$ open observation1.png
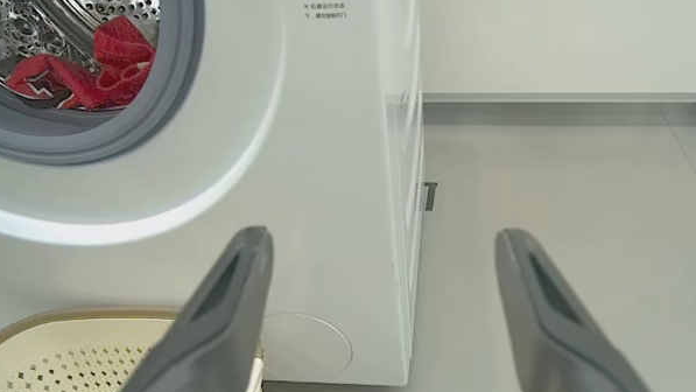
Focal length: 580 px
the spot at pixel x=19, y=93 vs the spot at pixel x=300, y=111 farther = The spot at pixel x=19, y=93.
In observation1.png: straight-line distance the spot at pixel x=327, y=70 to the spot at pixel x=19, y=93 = 11.6 inches.
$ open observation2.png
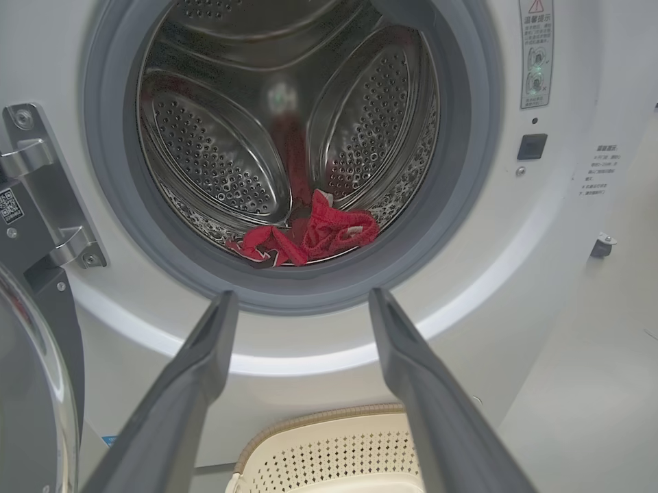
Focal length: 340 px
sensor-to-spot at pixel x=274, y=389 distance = 15.0 inches.
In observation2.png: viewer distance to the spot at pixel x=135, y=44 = 7.3 inches.
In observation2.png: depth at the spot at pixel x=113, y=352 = 12.1 inches.
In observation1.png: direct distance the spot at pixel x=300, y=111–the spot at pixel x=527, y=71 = 26.6 inches.
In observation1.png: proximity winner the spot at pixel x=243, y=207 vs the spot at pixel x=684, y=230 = The spot at pixel x=243, y=207.
